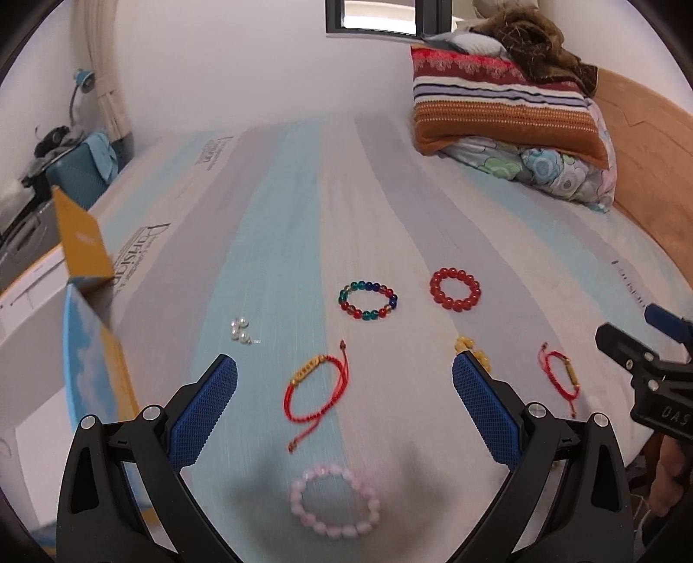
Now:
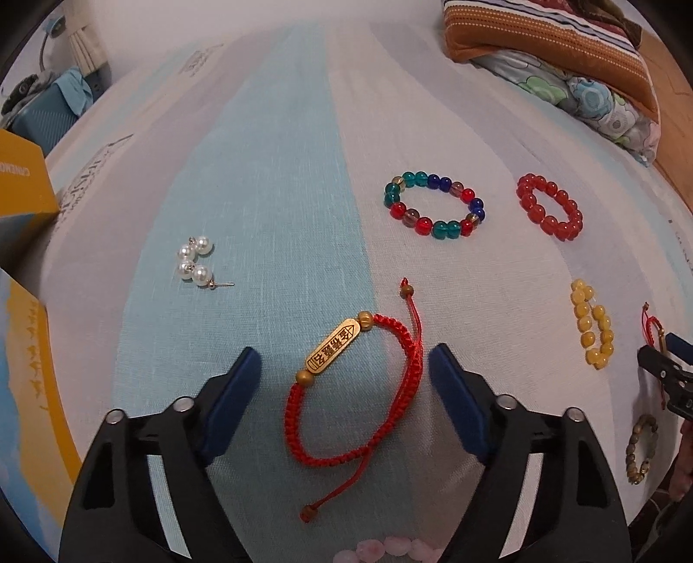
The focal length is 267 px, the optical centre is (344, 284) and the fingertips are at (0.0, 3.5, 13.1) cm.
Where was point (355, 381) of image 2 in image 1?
[316, 385]
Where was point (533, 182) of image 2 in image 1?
[444, 274]
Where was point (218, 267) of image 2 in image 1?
[251, 333]
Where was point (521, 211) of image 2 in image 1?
[428, 297]
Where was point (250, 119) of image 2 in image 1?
[263, 231]
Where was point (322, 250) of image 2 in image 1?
[304, 326]
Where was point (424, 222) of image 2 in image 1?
[357, 312]
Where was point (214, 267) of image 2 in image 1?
[249, 333]
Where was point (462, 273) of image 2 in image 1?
[376, 338]
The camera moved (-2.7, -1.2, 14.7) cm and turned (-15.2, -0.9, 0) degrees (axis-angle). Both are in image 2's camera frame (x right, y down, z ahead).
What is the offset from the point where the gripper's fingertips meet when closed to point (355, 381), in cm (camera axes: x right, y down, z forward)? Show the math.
In image 1: (316, 385)
Lens distortion: too large to triangulate
Depth by eye ≈ 11.0 cm
Right of the camera ≈ 0.5 cm
Down from the camera ≈ 4.2 cm
From the fingertips = (right, down, depth) - fingertips = (0.5, 4.2, 11.0) - (0.0, 3.5, 13.1) = (0.5, 0.7, -2.1) cm
Between the fingers? yes
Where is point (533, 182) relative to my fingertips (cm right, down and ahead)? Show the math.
In image 1: (444, 274)
Lens distortion: too large to triangulate
Depth by eye ≈ 18.3 cm
Right of the camera ≈ 17.0 cm
Down from the camera ≈ -9.3 cm
From the fingertips = (right, down, depth) - fingertips = (17.0, -9.3, 18.3) - (0.0, 3.5, 13.1) = (17.0, -12.8, 5.2) cm
Between the fingers? no
